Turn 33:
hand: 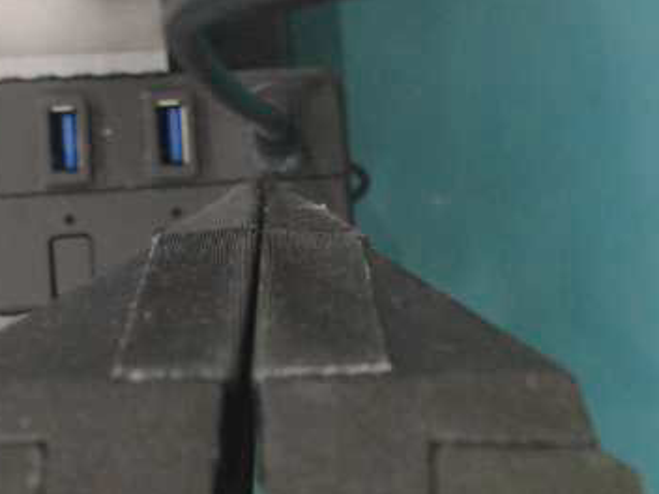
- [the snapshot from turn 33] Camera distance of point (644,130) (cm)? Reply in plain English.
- That's 30.7 centimetres.
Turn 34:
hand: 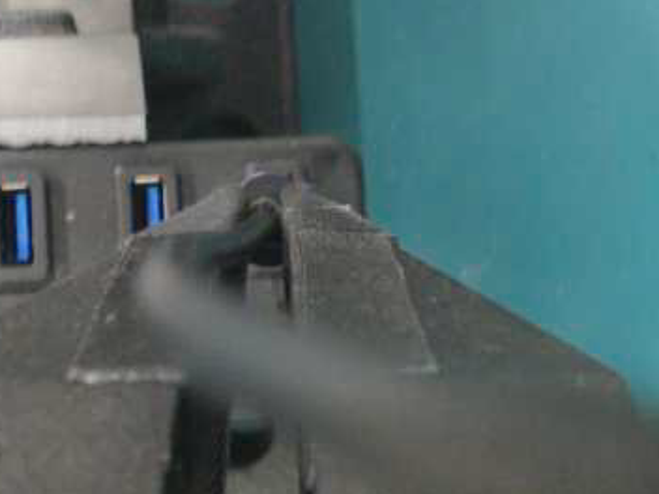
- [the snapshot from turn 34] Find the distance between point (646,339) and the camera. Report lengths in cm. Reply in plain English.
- Estimated at 26.1 centimetres.
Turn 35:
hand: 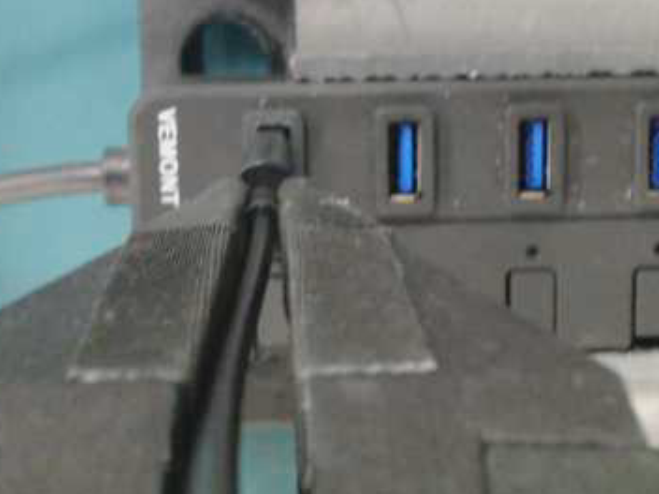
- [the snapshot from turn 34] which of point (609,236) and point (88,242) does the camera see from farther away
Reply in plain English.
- Farther: point (609,236)
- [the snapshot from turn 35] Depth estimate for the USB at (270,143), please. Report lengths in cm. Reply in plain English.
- Roughly 19.0 centimetres from the viewpoint.
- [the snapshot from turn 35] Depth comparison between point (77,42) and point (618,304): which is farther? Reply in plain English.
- Point (77,42) is further away.
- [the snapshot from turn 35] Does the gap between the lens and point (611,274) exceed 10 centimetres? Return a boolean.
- true
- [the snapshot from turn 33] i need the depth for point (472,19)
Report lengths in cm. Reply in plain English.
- It's about 30.2 centimetres away.
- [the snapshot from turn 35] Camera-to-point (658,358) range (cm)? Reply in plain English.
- About 20.2 centimetres from the camera.
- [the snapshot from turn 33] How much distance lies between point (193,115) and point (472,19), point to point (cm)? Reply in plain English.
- It comes to 9.6 centimetres.
